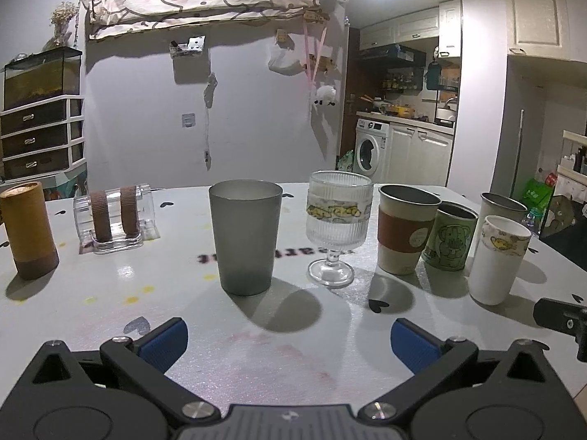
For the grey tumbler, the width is 0.064 m.
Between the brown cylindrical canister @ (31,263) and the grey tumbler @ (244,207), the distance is 0.312 m.
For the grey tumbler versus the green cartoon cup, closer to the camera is the grey tumbler.
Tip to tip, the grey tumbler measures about 0.127 m.
